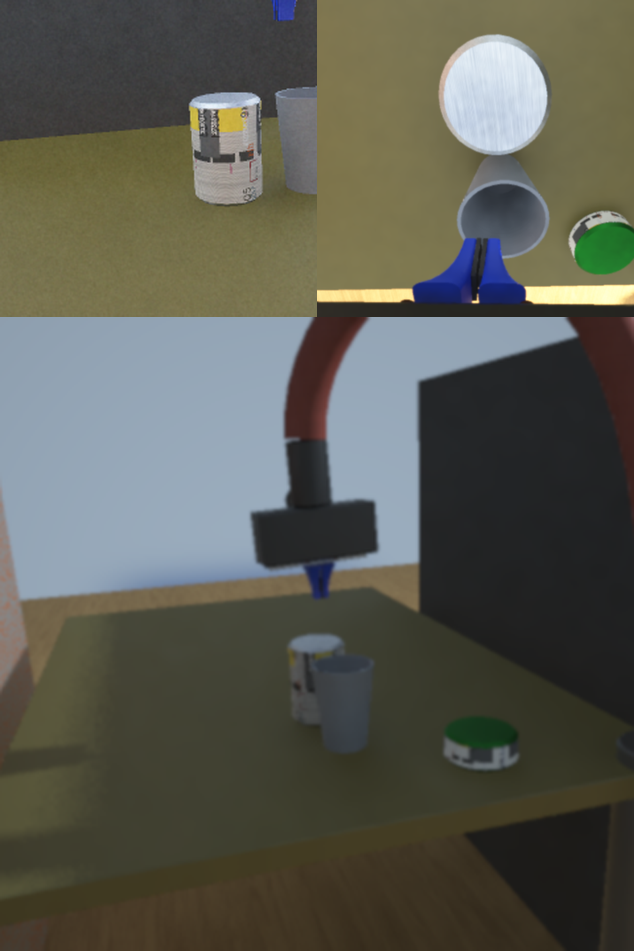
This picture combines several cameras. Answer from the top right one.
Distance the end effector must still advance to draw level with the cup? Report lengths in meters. 0.150 m forward.
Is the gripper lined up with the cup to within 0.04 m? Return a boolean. False
